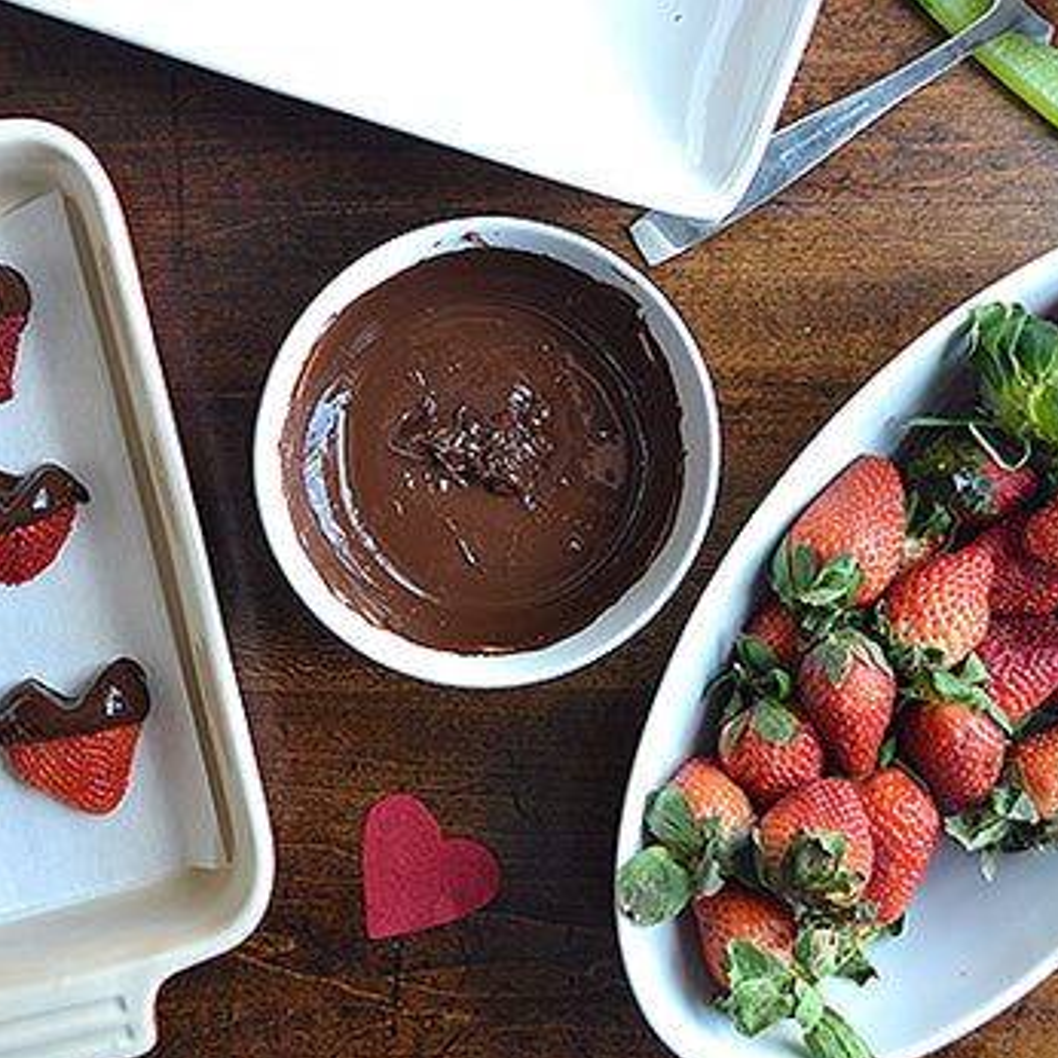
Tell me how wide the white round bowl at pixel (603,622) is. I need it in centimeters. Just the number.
11.8

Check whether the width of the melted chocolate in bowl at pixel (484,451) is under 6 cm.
No.

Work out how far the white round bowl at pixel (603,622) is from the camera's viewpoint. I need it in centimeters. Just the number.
45.4

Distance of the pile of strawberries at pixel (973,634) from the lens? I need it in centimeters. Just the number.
43.9

